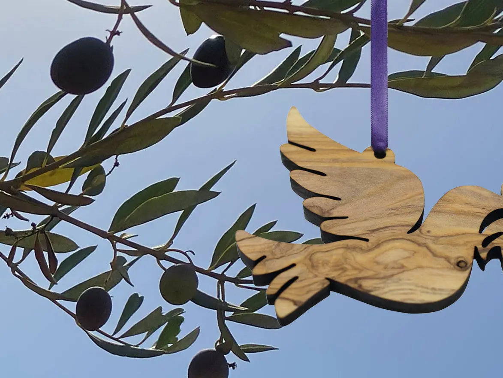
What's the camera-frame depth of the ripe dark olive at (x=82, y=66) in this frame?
15.3 inches.
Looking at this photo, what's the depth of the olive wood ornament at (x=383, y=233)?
13.7 inches.
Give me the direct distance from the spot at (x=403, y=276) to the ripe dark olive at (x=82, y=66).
4.9 inches.
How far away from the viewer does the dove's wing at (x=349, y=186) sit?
14.3 inches.
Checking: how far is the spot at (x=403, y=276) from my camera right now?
13.0 inches.
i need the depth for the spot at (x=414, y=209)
14.0 inches.
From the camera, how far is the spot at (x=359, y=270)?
13.1 inches.
